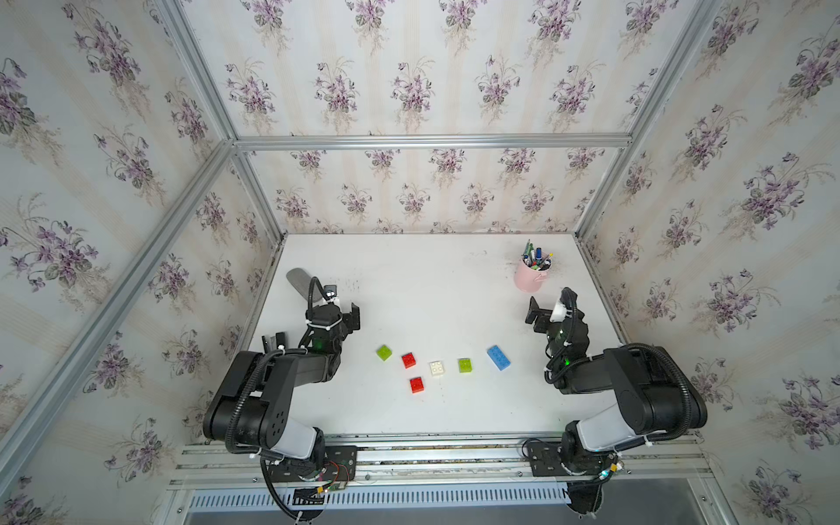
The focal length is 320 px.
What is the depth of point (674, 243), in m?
0.847
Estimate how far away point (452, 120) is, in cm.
94.8
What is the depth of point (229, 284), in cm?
96.1
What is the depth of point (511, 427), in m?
0.801
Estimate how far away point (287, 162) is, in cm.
102.3
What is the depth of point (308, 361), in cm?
59.8
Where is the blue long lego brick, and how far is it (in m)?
(501, 361), 0.895 m
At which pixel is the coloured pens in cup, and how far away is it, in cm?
(533, 257), 102.7 cm
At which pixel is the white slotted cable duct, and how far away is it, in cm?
(194, 503), 69.3 cm
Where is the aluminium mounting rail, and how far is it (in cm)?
(203, 462), 75.1 cm
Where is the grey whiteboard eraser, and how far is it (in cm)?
(298, 277), 104.7 cm
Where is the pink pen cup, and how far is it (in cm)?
(527, 278), 99.1 cm
